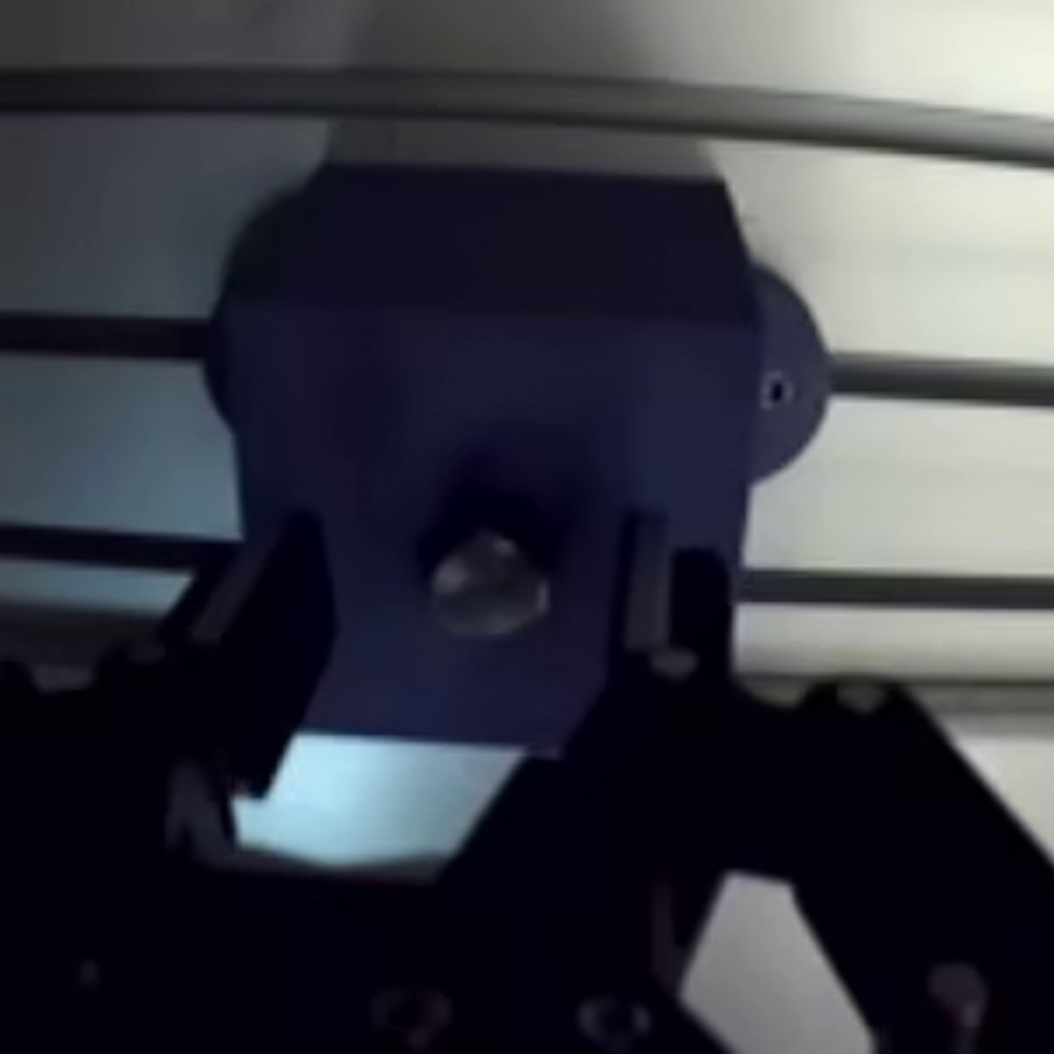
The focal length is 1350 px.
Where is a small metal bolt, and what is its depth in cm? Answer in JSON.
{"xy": [491, 590], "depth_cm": 18.5}
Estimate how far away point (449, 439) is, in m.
0.184
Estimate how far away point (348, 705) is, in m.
0.202
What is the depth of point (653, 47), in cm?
23.0
